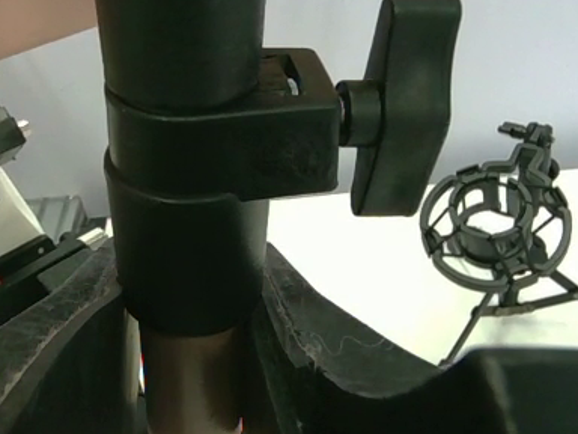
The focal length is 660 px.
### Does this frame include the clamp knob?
Yes

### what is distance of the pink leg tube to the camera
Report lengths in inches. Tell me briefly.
I can't answer that: there isn't a pink leg tube in the photo.

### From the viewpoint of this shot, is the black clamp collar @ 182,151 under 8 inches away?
Yes

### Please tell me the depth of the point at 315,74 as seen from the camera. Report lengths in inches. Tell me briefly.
I'd say 3.7 inches.

